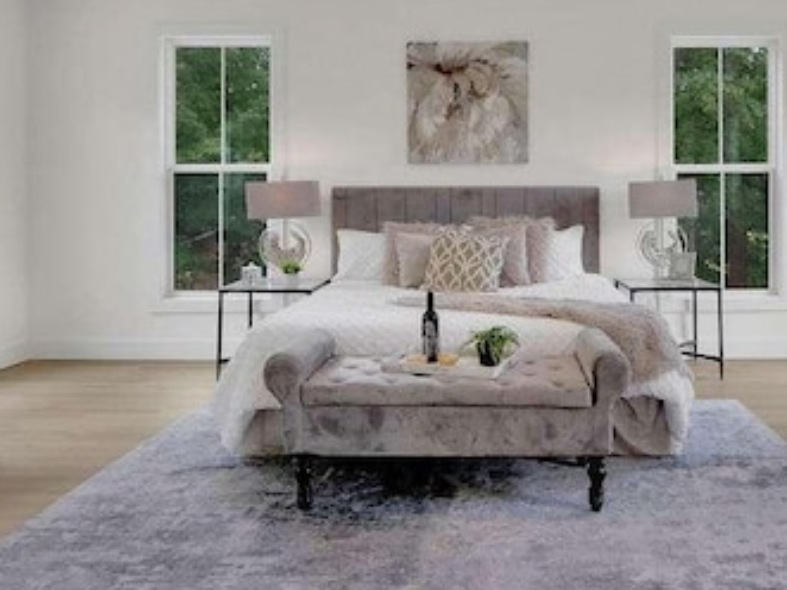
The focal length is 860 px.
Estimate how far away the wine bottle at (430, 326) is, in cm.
347.1
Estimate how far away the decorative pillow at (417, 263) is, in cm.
525.8
